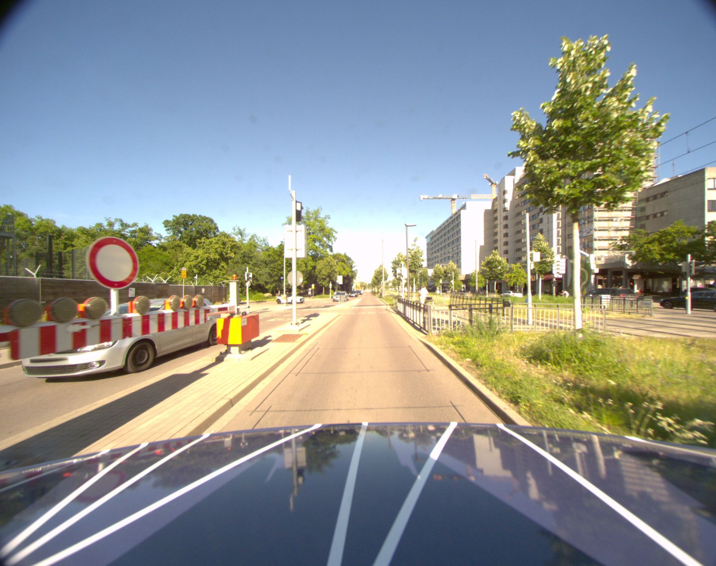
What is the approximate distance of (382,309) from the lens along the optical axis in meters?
20.3

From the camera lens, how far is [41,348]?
7.79 ft

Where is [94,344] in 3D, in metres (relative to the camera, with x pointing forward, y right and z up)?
(2.82, -2.76, -0.65)

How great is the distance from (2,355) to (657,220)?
76.2m

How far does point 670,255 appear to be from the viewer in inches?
1175

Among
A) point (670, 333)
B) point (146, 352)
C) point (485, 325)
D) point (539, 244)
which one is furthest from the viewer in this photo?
point (539, 244)

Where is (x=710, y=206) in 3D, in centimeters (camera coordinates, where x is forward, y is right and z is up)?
(4179, 5766, 1245)

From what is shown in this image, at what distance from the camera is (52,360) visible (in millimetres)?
2455

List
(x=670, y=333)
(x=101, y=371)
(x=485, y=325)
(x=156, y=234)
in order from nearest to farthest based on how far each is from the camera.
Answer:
(x=101, y=371) < (x=485, y=325) < (x=670, y=333) < (x=156, y=234)

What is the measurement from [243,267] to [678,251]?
60933 mm

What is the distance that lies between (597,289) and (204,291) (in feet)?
202

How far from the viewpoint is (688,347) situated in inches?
268

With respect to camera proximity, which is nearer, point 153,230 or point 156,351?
point 156,351

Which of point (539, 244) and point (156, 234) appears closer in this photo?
point (539, 244)

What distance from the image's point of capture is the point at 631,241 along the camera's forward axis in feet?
139

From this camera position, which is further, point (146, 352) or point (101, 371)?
point (146, 352)

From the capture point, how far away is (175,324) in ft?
13.0

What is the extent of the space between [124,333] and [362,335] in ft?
22.9

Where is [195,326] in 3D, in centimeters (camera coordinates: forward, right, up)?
(439, -267, -73)

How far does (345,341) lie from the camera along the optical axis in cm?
848

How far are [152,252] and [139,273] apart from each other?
10.8 feet

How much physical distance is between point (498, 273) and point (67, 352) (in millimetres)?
36511

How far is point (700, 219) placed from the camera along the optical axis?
4193 cm
